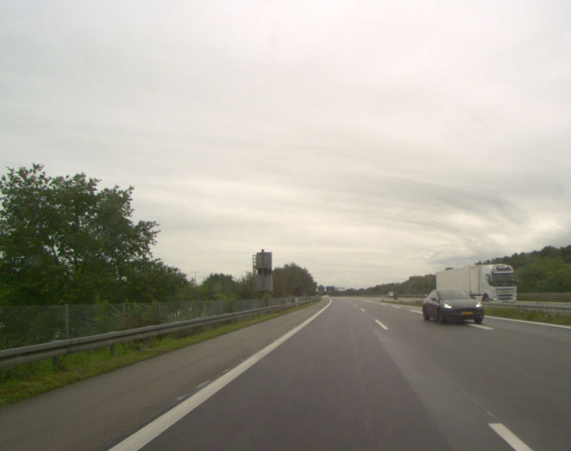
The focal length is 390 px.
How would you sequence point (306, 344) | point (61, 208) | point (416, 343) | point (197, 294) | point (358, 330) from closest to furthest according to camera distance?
point (416, 343), point (306, 344), point (358, 330), point (61, 208), point (197, 294)

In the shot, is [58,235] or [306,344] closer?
[306,344]

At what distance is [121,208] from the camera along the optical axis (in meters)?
27.2

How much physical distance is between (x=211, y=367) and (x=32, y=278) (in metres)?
17.7

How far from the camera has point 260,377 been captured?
25.3ft

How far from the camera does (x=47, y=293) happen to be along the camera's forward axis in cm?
2200

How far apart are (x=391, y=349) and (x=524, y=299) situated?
1578 inches

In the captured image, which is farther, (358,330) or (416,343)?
(358,330)

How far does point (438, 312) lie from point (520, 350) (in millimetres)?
9240

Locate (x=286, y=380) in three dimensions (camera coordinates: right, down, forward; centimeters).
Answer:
(3, 301, 730)

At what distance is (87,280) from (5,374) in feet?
58.4

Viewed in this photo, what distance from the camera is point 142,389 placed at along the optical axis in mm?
7373

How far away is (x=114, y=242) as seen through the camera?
26596 mm

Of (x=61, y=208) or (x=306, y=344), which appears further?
(x=61, y=208)

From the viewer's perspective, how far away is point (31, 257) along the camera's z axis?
23265 mm

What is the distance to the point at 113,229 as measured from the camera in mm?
26859

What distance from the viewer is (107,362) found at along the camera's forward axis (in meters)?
10.2

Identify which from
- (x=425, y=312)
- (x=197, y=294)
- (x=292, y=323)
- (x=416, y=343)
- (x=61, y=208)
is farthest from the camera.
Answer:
(x=197, y=294)

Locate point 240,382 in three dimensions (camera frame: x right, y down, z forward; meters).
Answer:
(-0.86, 3.06, 7.44)

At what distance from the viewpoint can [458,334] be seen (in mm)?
12838

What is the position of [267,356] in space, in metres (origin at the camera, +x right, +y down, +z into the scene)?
(-0.45, 3.58, 10.39)

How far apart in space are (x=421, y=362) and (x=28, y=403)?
745cm

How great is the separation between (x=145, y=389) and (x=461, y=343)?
8642 millimetres
